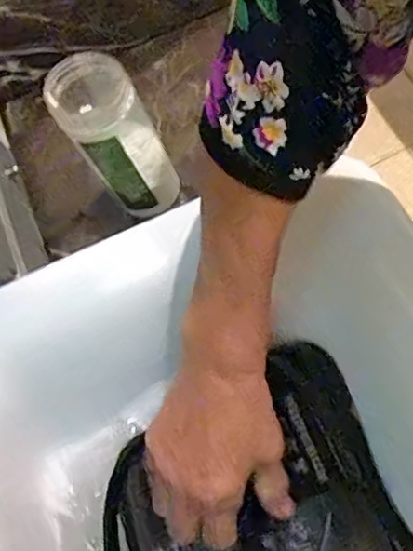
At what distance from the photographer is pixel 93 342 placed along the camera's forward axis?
405mm

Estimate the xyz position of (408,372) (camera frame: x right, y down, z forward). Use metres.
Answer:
(0.172, 0.081, 0.480)

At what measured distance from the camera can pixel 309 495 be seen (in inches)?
14.55

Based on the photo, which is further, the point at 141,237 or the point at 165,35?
the point at 165,35

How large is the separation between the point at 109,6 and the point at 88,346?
0.338 metres

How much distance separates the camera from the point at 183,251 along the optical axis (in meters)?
0.398

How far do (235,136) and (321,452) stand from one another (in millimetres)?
214

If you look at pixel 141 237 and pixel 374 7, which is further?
pixel 141 237

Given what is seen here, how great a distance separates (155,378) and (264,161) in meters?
0.205

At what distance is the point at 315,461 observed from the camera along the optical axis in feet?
1.223

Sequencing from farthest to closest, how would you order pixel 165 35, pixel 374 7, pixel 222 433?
pixel 165 35, pixel 222 433, pixel 374 7

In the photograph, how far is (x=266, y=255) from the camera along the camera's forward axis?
1.018 ft

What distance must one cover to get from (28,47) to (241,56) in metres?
0.382

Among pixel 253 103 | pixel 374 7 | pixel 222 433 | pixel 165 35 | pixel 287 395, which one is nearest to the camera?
pixel 374 7

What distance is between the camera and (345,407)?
37.8 centimetres

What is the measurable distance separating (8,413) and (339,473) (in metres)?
0.213

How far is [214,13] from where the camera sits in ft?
1.873

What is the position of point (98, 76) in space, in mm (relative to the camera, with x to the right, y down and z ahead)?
(-79, -147, 425)

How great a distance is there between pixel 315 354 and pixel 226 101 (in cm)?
19.6

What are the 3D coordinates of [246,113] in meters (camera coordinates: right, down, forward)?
(0.019, -0.077, 0.265)

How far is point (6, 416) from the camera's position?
0.395 metres

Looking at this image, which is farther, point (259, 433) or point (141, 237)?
point (141, 237)

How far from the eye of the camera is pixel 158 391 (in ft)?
1.400
